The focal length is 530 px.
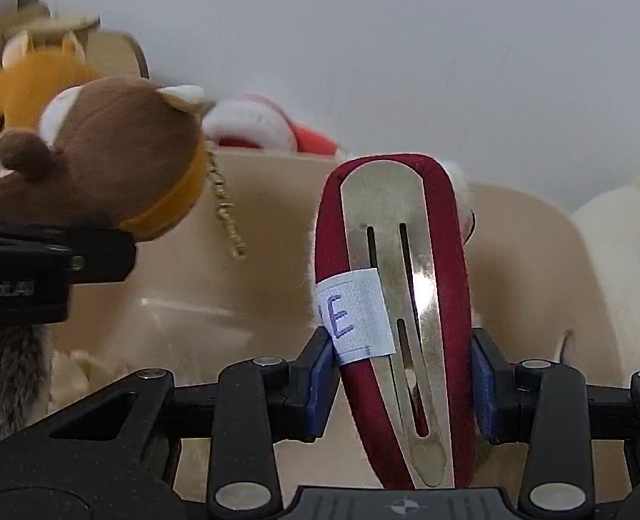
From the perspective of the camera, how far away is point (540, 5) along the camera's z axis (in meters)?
0.317

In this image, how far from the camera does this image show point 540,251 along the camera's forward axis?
0.249m

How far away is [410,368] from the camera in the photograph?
0.410 feet

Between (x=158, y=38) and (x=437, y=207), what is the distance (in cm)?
42.0

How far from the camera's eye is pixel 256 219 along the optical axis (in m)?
0.307

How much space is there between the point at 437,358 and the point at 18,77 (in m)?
0.303

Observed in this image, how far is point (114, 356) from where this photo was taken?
0.331 metres

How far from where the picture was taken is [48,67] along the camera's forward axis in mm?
289

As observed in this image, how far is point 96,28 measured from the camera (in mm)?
427

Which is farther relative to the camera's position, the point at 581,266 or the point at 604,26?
the point at 604,26

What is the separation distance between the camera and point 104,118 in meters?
0.173

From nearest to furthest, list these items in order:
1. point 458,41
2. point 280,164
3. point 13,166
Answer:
point 13,166 < point 280,164 < point 458,41

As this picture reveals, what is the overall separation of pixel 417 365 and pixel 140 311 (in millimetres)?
276

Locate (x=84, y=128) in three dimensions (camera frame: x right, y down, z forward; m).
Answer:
(-0.084, -0.044, 0.172)

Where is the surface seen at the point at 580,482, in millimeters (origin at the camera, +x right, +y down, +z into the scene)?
(32, 29, 58)

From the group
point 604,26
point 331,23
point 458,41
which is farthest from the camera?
point 331,23

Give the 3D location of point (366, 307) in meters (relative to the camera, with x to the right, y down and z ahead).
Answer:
(0.011, 0.012, 0.132)

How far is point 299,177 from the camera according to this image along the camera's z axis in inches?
11.18

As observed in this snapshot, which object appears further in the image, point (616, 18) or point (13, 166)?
point (616, 18)

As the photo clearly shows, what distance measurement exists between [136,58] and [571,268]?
35.6 cm

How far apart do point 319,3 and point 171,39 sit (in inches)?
6.24

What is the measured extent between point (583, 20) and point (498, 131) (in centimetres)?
11.1

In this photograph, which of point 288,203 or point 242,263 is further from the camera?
point 242,263
